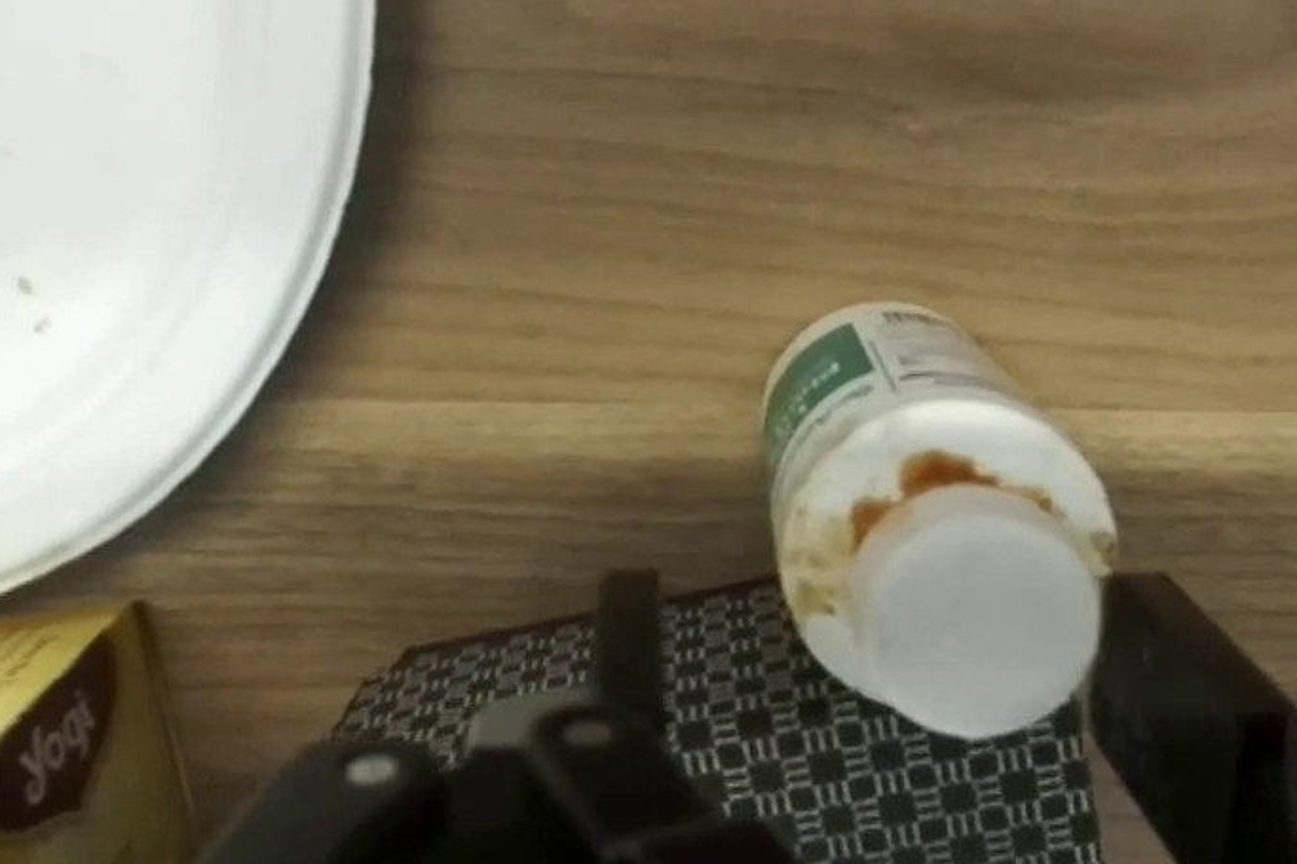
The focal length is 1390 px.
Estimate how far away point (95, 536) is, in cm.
24.0
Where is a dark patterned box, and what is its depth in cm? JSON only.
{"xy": [914, 834], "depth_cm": 20.0}
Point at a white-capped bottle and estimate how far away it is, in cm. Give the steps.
Pixel: (931, 532)
Endpoints: (803, 642), (1042, 413)
Span in the image = √((1042 − 803)² + (642 − 413)²) = 331 px
Real span ≈ 4.0 cm
Depth = focal length × real span / span in the image = 1390 × 4.0 / 331 = 16.8 cm
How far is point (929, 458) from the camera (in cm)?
16.8
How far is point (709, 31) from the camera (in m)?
0.230
